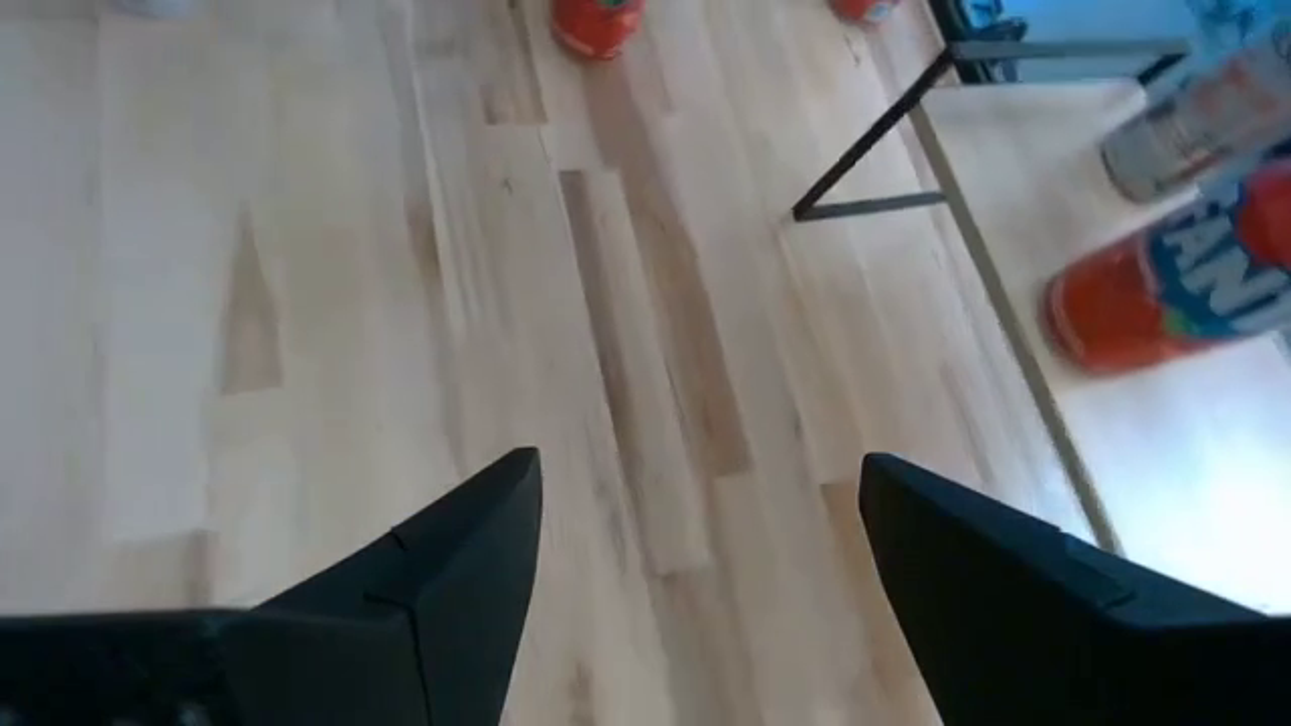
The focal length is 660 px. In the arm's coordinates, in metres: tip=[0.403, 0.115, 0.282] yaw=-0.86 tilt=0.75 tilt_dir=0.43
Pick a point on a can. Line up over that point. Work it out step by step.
Can: pixel (1181, 291)
Spot straight below the gripper: (547, 566)
Error right in the picture ≈ 0.241 m
Error up in the picture ≈ 0.104 m
Picture right, in the arm's axes = (cos(yaw), sin(yaw)) = (cos(-0.86), sin(-0.86)) = (0.652, -0.758)
Picture up, in the arm's axes = (-sin(yaw), cos(yaw)) = (0.758, 0.652)
Move = error right × picture right + error up × picture up = 0.241 × (0.652, -0.758) + 0.104 × (0.758, 0.652) = (0.236, -0.115) m
Target = tip + move = (0.403, 0.115) + (0.236, -0.115) = (0.639, 0.000) m
Distance to move = √(0.236² + (-0.115)²) = 0.263 m
Lined up already (within 0.02 m)? 0.263 ≥ 0.02, so no
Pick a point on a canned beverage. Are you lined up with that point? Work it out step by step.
Canned beverage: pixel (1221, 119)
Spot straight below the gripper: (547, 566)
Error right in the picture ≈ 0.323 m
Error up in the picture ≈ 0.220 m
Picture right, in the arm's axes = (cos(yaw), sin(yaw)) = (cos(-0.86), sin(-0.86)) = (0.652, -0.758)
Picture up, in the arm's axes = (-sin(yaw), cos(yaw)) = (0.758, 0.652)
Move = error right × picture right + error up × picture up = 0.323 × (0.652, -0.758) + 0.220 × (0.758, 0.652) = (0.377, -0.101) m
Target = tip + move = (0.403, 0.115) + (0.377, -0.101) = (0.780, 0.014) m
Distance to move = √(0.377² + (-0.101)²) = 0.390 m
Lined up (within 0.02 m)? 0.390 ≥ 0.02, so no
